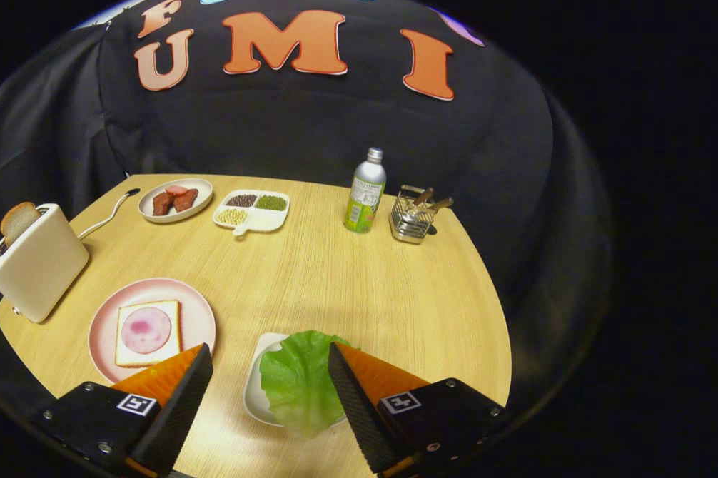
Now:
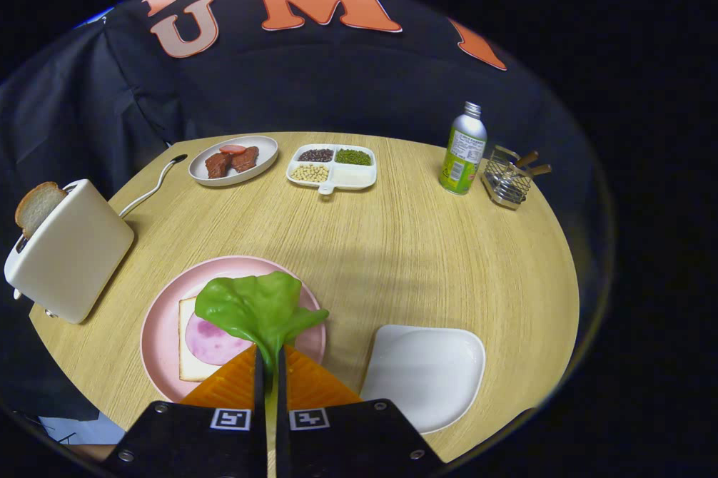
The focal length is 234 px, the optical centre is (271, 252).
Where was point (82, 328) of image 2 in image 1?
[41, 327]
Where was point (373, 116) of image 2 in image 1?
[303, 164]
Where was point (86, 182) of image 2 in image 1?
[55, 207]
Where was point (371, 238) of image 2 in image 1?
[268, 271]
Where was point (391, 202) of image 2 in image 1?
[293, 242]
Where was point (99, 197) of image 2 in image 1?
[64, 220]
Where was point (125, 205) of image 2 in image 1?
[84, 228]
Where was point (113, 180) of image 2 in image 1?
[75, 201]
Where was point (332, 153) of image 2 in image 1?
[256, 198]
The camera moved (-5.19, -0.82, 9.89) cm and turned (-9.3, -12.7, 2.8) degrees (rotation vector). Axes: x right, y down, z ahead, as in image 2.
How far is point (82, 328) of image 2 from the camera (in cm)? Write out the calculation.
Same point in image 1: (41, 327)
Lens distortion: too large to triangulate
Depth ≈ 28.7 cm
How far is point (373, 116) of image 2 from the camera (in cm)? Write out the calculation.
Same point in image 1: (303, 164)
Lens distortion: too large to triangulate
Depth ≈ 47.7 cm
